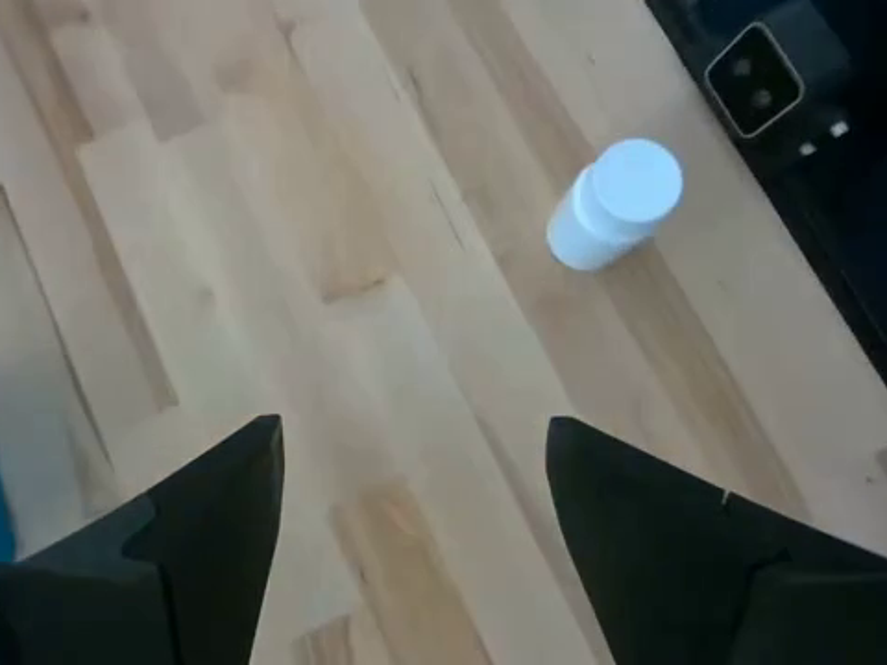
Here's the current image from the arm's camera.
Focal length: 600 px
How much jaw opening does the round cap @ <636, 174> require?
3.7cm.
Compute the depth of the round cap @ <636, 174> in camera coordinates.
25.5cm.
